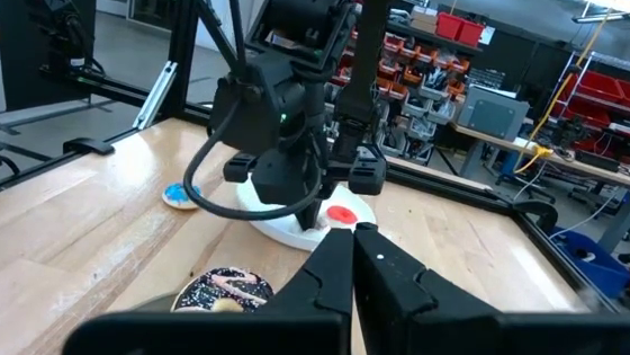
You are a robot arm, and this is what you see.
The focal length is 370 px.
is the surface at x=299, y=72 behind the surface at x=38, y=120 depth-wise No
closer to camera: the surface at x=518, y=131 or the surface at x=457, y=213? The surface at x=457, y=213
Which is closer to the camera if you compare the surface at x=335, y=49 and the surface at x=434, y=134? The surface at x=335, y=49
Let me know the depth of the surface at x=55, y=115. 2.51 m
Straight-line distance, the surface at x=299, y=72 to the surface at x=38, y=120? 2.71 m
